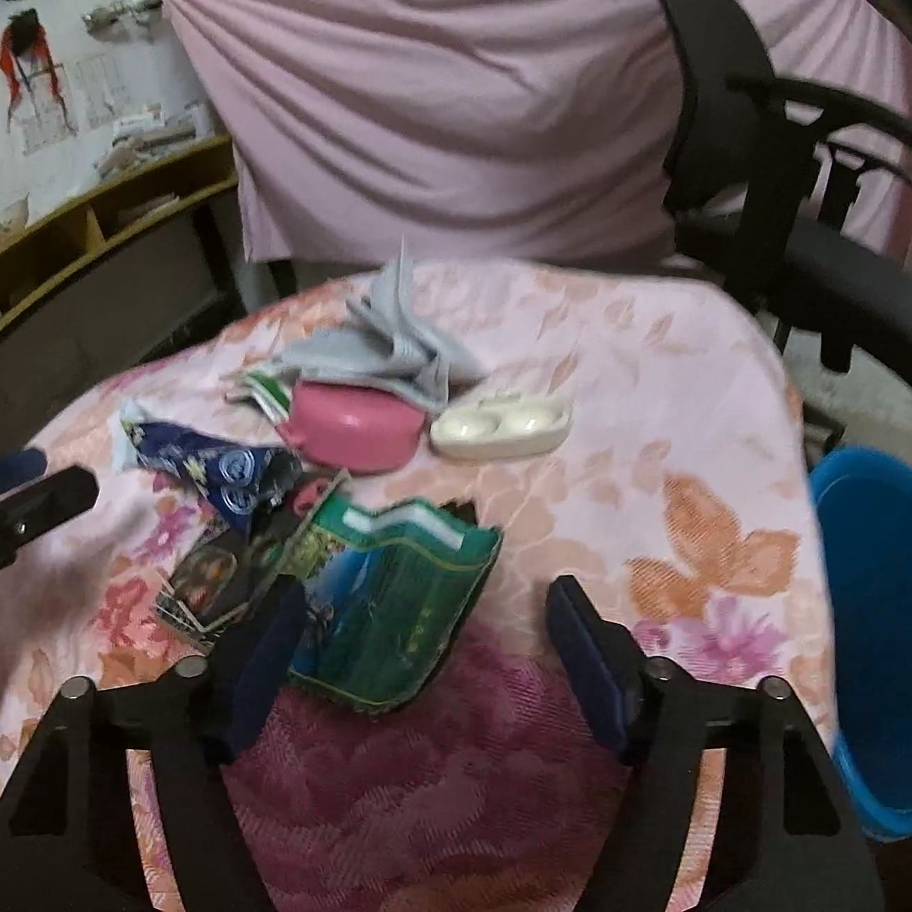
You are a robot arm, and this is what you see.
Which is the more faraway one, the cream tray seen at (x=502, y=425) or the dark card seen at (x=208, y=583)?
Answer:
cream tray
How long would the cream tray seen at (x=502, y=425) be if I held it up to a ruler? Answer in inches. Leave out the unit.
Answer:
2.2
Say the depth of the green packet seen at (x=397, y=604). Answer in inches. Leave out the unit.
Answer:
4.5
